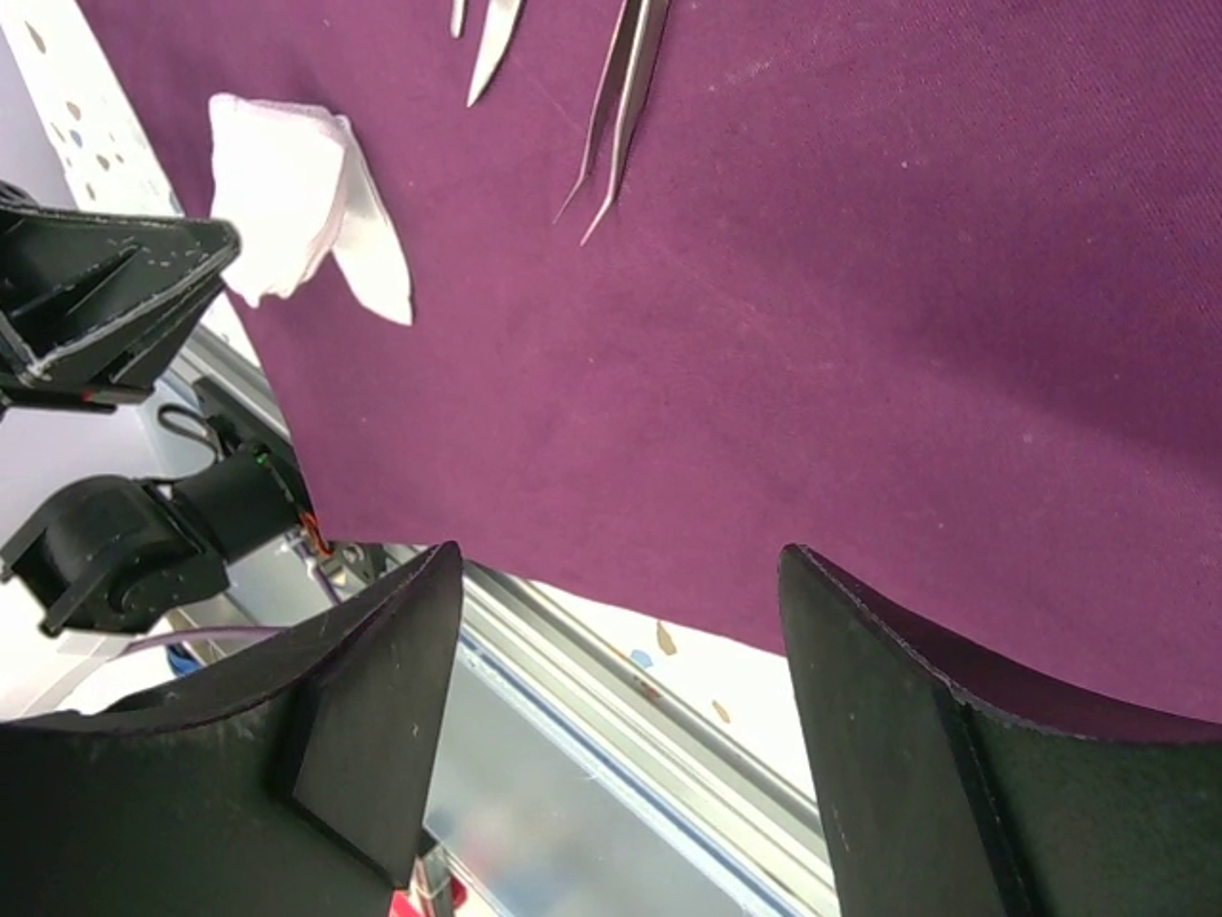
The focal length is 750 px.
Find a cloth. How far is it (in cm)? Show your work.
Position in the image: (298, 195)
Opposite edges: (212, 212), (382, 206)
Size in pixels = √((382 - 212)² + (212 - 206)²) = 170 px
Physical size ≈ 6.1 cm
Depth = focal length · physical size / size in pixels = 750 · 6.1 / 170 = 26.9 cm
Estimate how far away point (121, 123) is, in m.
0.42
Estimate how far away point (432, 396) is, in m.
0.34
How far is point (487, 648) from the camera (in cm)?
44.5
